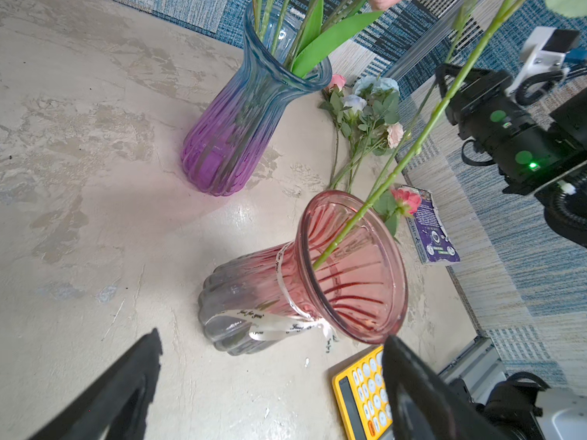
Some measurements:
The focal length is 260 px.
Taking leftward in the camera view as positive, is the sideways position of the purple-blue vase at [225, 143] minus that of the gripper positive or negative? Positive.
To push the red vase at [352, 295] toward the purple-blue vase at [225, 143], should I put my hand on the right or left side of the red vase at [352, 295], as seen from the camera? Right.
If you push the red vase at [352, 295] sideways from its left side, as seen from the camera, does it move away from the gripper or toward the gripper? Away from the gripper.
